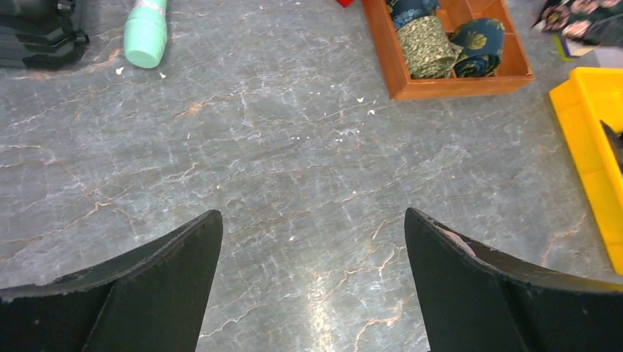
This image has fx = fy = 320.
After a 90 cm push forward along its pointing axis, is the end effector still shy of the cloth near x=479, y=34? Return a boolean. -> False
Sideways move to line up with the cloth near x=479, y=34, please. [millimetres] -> right by 237
